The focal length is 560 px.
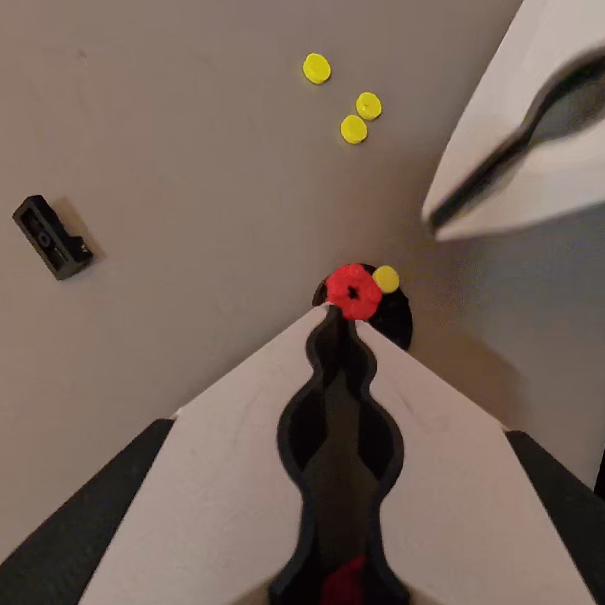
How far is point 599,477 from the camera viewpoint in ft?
0.633

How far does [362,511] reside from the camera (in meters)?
0.145

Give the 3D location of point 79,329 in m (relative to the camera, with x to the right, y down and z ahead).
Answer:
(-0.048, 0.008, 0.129)

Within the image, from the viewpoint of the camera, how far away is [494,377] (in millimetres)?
179

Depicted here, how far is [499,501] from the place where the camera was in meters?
0.076

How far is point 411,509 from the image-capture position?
0.076m

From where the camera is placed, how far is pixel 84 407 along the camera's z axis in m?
0.125

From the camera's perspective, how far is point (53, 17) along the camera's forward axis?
14.9 centimetres

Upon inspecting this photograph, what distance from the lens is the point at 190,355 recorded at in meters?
0.138

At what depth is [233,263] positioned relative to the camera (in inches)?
5.91
